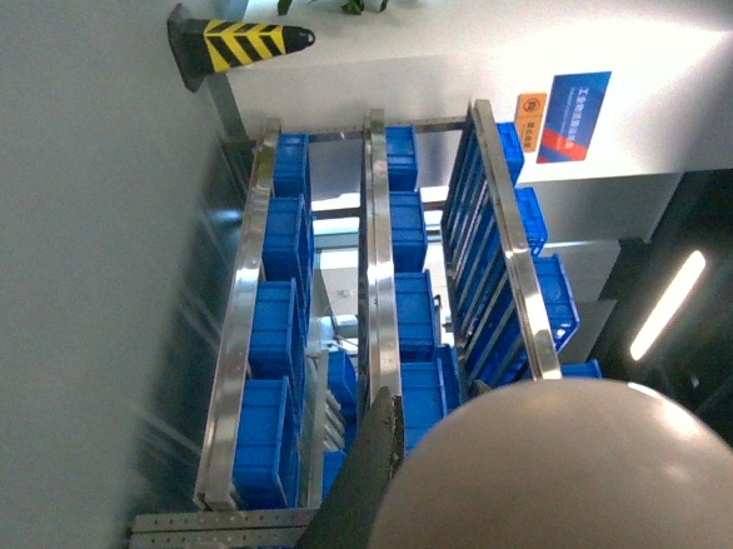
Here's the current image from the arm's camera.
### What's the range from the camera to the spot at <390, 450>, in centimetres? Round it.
10 cm.

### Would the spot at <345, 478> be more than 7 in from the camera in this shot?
Nope.

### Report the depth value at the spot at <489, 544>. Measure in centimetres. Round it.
7 cm.

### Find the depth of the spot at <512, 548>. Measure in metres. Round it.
0.06 m.

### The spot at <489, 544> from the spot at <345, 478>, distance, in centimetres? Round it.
3 cm.

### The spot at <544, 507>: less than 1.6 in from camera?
Nope.

